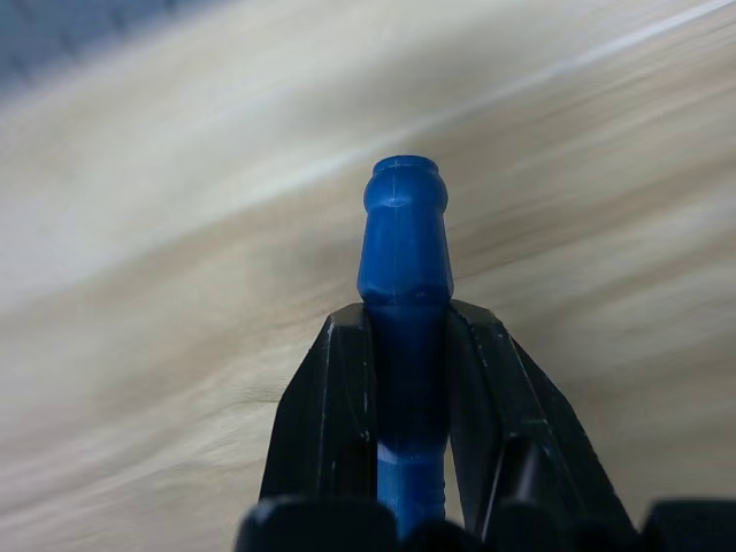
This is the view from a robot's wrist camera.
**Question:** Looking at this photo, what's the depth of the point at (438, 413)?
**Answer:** 9.1 cm.

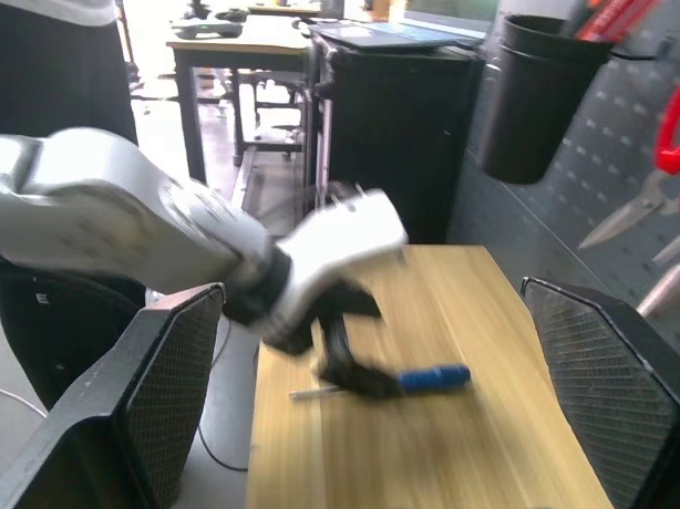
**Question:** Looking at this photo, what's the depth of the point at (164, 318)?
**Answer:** 7.7 cm.

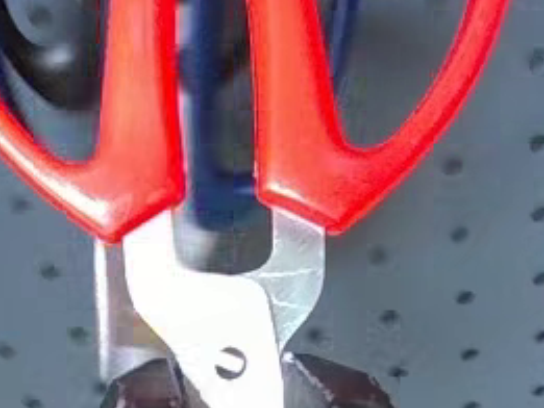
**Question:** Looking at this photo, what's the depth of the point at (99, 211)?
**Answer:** 9.9 cm.

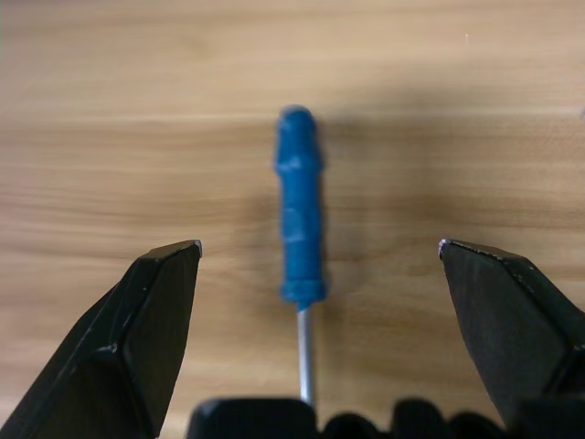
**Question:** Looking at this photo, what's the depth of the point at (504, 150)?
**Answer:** 15.9 cm.

